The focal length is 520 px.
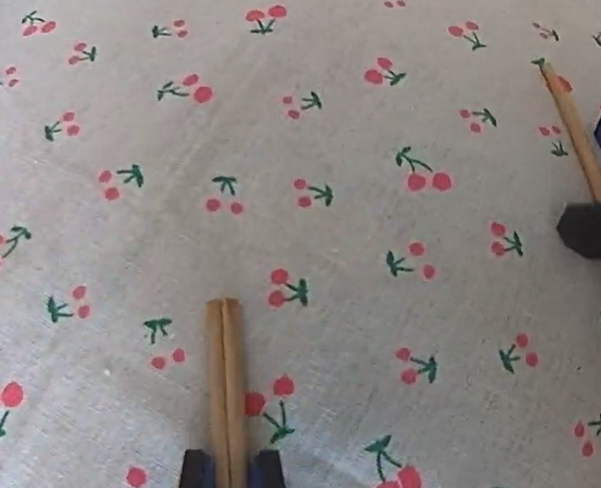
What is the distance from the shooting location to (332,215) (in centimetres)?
14.7

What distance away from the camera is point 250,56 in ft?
0.552

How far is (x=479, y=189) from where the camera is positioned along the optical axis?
15.4 cm

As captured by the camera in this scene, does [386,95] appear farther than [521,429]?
Yes

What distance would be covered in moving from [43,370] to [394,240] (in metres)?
0.104

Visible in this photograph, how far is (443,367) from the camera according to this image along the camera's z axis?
13.5 cm

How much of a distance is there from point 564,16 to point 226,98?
0.156m

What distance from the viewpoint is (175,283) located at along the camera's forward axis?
0.138 meters

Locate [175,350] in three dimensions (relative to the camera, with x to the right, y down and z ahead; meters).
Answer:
(-0.033, 0.028, 0.132)

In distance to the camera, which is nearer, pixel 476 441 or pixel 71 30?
pixel 476 441

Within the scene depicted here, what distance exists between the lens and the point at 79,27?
0.571 ft

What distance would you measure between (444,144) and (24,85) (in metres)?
0.145

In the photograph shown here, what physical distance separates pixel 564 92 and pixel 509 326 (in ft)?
0.324

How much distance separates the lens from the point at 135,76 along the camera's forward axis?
6.41 inches

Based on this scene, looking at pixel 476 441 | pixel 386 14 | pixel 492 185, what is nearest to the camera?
pixel 476 441

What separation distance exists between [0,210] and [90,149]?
34mm

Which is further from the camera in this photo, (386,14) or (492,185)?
(386,14)

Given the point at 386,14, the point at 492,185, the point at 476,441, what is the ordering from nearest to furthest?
the point at 476,441, the point at 492,185, the point at 386,14

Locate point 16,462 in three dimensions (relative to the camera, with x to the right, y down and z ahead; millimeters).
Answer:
(-76, 57, 116)

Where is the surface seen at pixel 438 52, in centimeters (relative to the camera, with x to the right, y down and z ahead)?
(5.1, -7.0, 17.5)

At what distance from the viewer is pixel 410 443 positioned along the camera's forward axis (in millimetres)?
126

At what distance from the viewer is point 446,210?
5.94 inches
